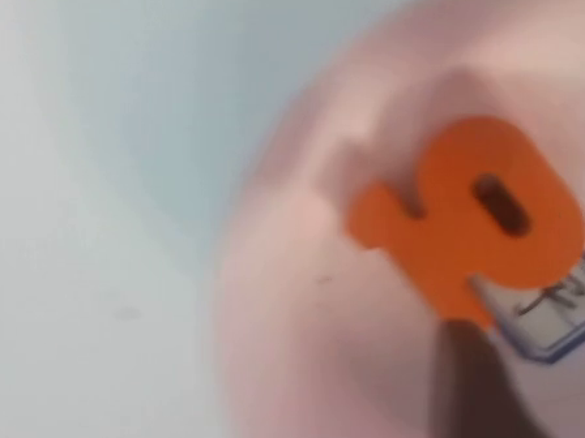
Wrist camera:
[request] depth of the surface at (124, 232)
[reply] 0.200 m
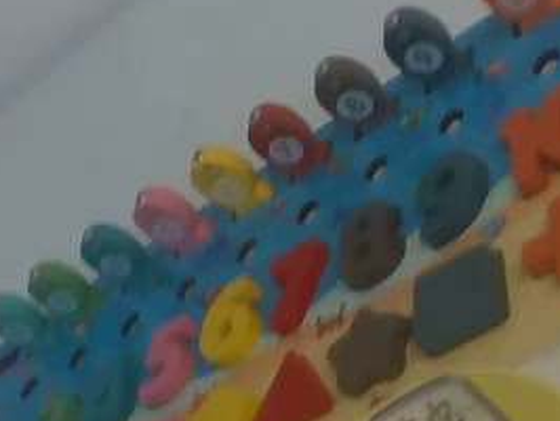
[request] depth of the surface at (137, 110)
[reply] 0.776 m
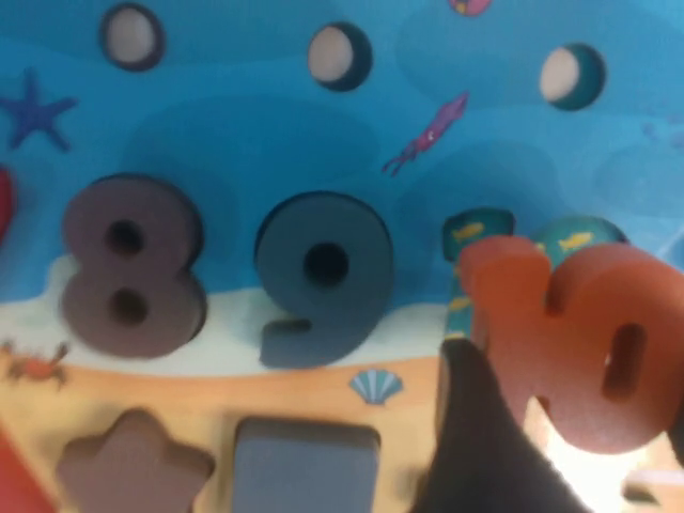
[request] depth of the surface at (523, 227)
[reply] 0.143 m
